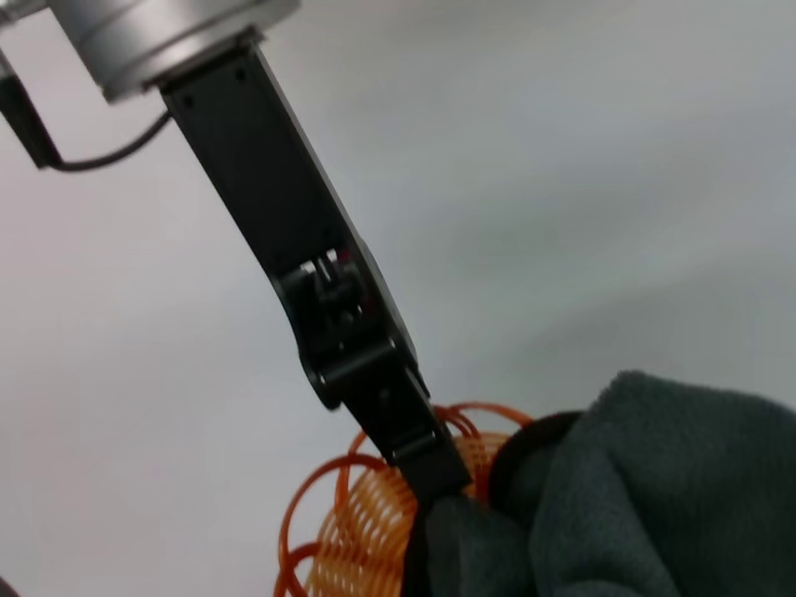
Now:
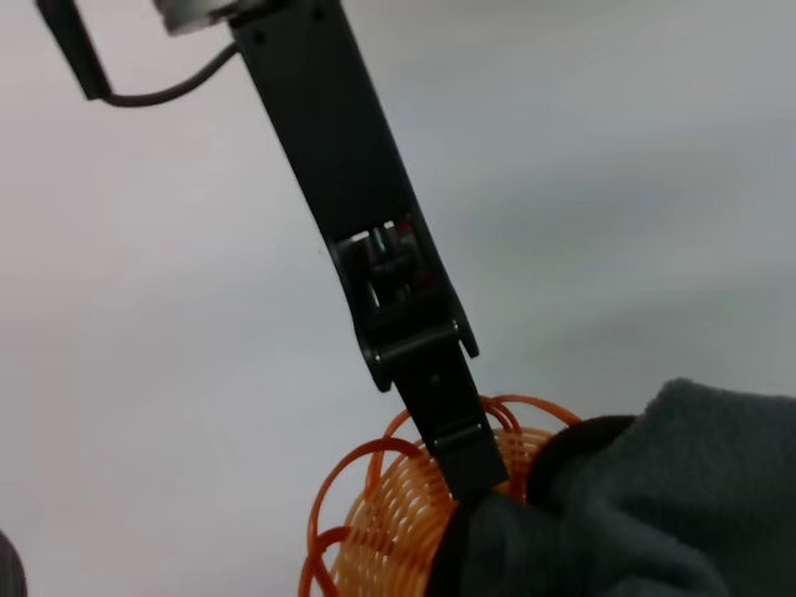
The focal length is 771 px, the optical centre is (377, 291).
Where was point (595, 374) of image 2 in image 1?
[569, 373]
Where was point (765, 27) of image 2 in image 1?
[702, 23]
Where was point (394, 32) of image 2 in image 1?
[347, 61]
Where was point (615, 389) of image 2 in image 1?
[589, 386]
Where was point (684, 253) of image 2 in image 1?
[644, 247]
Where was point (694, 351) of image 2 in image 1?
[662, 341]
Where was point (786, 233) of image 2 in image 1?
[740, 219]
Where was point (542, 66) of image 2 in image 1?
[491, 80]
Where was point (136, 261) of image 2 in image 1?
[116, 306]
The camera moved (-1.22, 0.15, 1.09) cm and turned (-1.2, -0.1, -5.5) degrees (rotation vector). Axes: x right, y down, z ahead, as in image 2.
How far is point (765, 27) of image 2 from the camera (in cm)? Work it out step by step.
In image 1: (702, 23)
Lens distortion: small
Corrected for the turn = (702, 23) rotated by (1.2, 0.1, 5.5) degrees = (731, 37)
Disparity in x = 731 - 765 = -34 px
Pixels from centre = 731 - 377 = 354 px
Depth = (focal length * move right - pixels from centre * move ahead) / disparity = (771 * (-1.22) - 354 * 1.09) / (-34) = (-940.62 - 385.86) / (-34) = -1326.48 / (-34) = 39.0 cm
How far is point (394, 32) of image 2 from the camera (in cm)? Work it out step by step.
In image 1: (347, 61)
Lens distortion: small
Corrected for the turn = (347, 61) rotated by (1.2, 0.1, 5.5) degrees = (371, 42)
Disparity in x = 371 - 394 = -23 px
Pixels from centre = 371 - 377 = -6 px
Depth = (focal length * move right - pixels from centre * move ahead) / disparity = (771 * (-1.22) - (-6) * 1.09) / (-23) = (-940.62 - (-6.54)) / (-23) = -934.08 / (-23) = 40.6 cm
